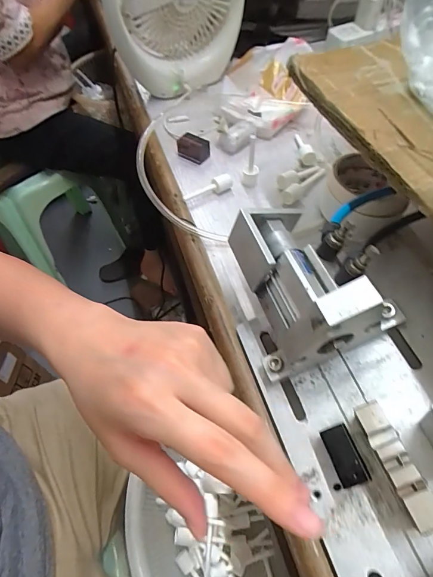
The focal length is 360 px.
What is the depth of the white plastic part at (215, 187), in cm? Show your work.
Opposite edges: (185, 201), (231, 176)
Actual size ≈ 6.3 cm
Size in pixels = √((231 - 185)² + (201 - 176)²) = 52 px
Distance = focal length · actual size / size in pixels = 360 · 6.3 / 52 = 43.6 cm
